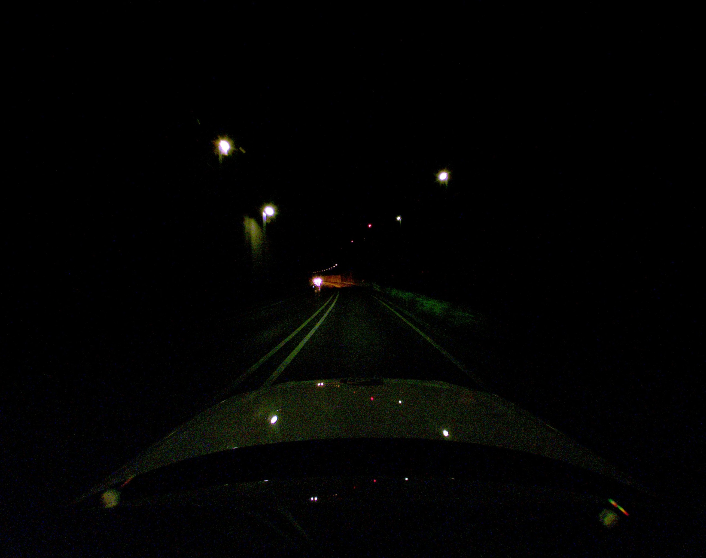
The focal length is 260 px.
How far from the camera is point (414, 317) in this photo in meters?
9.58

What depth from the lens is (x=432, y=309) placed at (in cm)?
911

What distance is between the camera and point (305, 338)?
6611 mm

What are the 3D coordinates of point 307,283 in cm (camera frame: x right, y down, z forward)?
(-842, 99, 4453)

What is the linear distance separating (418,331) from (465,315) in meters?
1.38

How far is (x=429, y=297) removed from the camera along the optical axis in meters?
9.77

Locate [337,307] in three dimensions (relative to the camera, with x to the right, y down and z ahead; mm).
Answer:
(-1049, 1556, 13721)

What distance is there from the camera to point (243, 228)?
17.2m

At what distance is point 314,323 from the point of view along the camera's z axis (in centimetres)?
877

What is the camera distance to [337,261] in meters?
54.9

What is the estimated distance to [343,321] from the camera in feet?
30.2

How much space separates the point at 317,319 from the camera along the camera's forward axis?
9622 millimetres

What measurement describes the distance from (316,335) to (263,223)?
55.0 ft

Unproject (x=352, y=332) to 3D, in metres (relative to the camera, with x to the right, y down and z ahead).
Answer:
(-0.14, 1.50, 7.33)
